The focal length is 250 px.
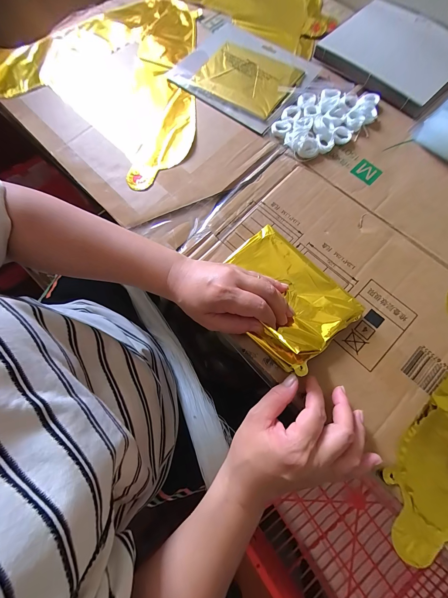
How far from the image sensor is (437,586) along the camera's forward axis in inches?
19.74

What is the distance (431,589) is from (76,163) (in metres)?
1.00

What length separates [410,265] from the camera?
0.32 m

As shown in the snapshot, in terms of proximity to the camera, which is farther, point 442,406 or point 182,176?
point 182,176

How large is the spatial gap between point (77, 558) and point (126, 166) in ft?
1.36

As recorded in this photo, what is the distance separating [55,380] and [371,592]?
30.33 inches

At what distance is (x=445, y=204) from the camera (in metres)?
0.34

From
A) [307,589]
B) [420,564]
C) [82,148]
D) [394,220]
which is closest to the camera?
[420,564]

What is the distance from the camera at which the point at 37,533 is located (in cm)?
14.2

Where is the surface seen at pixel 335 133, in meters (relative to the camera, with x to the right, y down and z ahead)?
(0.164, -0.242, 0.374)

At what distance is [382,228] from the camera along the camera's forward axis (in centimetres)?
33.1

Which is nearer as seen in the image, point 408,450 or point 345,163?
point 408,450

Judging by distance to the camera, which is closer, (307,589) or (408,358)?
(408,358)

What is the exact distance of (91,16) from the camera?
49.3 cm

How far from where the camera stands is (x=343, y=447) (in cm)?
22.1

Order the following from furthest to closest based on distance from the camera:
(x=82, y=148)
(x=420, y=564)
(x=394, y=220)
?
(x=82, y=148) → (x=394, y=220) → (x=420, y=564)

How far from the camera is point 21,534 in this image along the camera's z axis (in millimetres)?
136

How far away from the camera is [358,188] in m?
0.35

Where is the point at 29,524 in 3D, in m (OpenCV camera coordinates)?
(-0.108, 0.125, 0.141)

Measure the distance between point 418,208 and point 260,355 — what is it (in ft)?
0.95

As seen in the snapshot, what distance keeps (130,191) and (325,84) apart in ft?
1.19

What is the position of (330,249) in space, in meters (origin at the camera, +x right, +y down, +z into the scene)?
(0.137, -0.064, 0.328)

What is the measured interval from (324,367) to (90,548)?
251 millimetres
